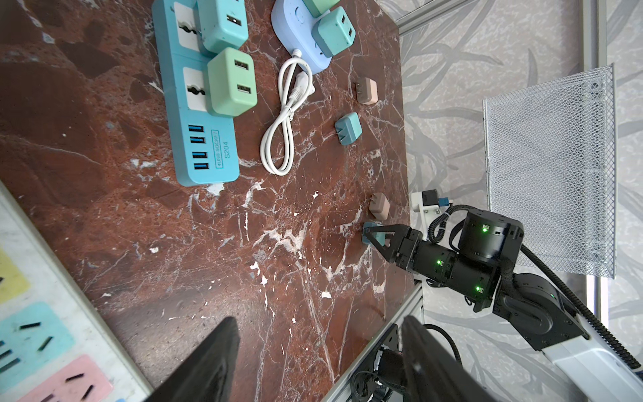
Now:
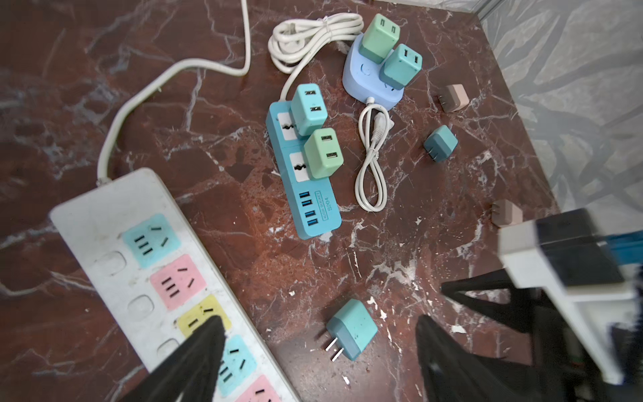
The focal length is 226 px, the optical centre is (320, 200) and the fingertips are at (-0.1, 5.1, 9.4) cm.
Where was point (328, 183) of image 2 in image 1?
[231, 125]
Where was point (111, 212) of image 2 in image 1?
out of view
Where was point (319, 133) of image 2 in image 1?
[233, 55]
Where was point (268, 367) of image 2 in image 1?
[97, 344]
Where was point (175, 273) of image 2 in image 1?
out of view
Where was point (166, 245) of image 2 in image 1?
out of view
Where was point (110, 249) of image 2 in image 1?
out of view
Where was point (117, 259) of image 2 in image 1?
out of view
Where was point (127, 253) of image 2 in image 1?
out of view
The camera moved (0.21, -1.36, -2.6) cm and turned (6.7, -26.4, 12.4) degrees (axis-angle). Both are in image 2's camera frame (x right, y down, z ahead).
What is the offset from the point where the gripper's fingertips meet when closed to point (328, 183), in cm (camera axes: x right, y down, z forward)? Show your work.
In image 1: (231, 125)
Lens distortion: small, but non-square pixels can throw off triangulation
Estimated depth ≈ 27.7 cm
Right of the camera ≈ 1.0 cm
Down from the camera ≈ -1.9 cm
From the fingertips = (right, down, depth) - fingertips = (1.0, -1.9, 27.7) - (-0.1, 5.1, 9.4) = (1.1, -7.0, 18.3) cm
Between the fingers? no
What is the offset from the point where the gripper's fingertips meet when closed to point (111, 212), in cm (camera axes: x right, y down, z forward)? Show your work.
In image 1: out of view, so can't triangulate
Estimated depth ≈ 19.6 cm
Right of the camera = (x - centre x) * depth / focal length = (111 - 320) * 19.6 / 226 = -18.1 cm
Down from the camera = (y - centre y) * depth / focal length = (212 - 200) * 19.6 / 226 = 1.0 cm
From the fingertips = (right, down, depth) - fingertips = (-18.1, 1.0, 19.6) - (-0.1, 5.1, 9.4) = (-18.0, -4.1, 10.2) cm
Between the fingers? no
